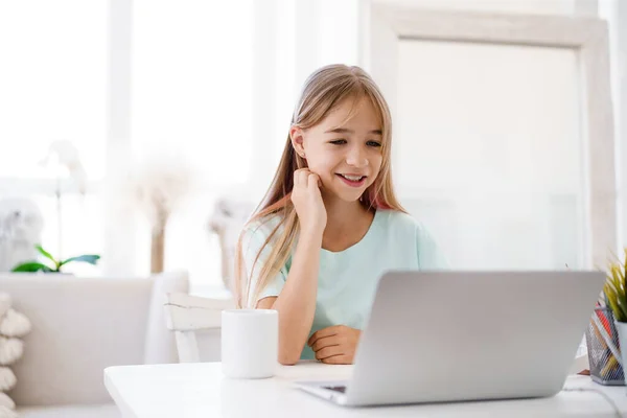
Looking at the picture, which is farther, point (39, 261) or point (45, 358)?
point (39, 261)

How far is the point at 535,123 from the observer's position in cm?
309

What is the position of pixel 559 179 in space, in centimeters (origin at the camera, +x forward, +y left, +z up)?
(311, -109, 13)

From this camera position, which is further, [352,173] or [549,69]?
[549,69]

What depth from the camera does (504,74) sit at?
10.0ft

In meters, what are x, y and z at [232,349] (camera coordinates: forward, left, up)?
(0.86, 0.10, -0.17)

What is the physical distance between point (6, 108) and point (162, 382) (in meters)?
2.81

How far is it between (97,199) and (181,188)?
0.56 m

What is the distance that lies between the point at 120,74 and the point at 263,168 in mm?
819

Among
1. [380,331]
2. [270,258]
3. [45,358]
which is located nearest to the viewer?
[380,331]

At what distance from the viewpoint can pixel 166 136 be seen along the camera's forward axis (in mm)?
3377

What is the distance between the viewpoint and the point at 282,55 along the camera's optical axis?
3.57 meters

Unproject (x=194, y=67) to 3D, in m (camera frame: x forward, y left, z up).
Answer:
(3.44, 0.58, 0.70)

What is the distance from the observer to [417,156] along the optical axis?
9.81 feet

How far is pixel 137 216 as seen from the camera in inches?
125

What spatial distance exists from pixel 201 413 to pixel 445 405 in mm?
238

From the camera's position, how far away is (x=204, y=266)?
3.37m

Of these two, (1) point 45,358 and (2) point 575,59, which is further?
(2) point 575,59

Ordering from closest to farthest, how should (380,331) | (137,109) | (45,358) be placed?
1. (380,331)
2. (45,358)
3. (137,109)

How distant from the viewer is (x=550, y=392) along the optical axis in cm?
75

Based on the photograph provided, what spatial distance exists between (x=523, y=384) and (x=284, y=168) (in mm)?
846

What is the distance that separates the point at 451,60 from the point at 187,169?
1229 millimetres

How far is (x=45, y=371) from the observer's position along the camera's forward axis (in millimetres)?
2225
